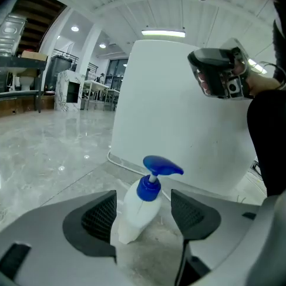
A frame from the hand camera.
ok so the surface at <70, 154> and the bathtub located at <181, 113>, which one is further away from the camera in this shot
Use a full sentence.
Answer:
Checking the surface at <70, 154> against the bathtub located at <181, 113>, the farther from the camera turns out to be the surface at <70, 154>.
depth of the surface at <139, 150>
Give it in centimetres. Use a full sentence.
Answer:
Seen from the camera, the surface at <139, 150> lies at a depth of 39.8 centimetres.
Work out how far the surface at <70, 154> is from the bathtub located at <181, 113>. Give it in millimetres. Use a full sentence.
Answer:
The distance from the surface at <70, 154> to the bathtub located at <181, 113> is 511 millimetres.
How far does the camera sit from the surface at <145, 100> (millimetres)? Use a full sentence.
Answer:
Seen from the camera, the surface at <145, 100> lies at a depth of 333 millimetres.
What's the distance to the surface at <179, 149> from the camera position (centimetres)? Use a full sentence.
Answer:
In this image, the depth of the surface at <179, 149> is roughly 33.8 centimetres.
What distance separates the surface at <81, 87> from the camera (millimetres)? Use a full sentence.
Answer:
The surface at <81, 87> lies at roughly 1559 millimetres from the camera.
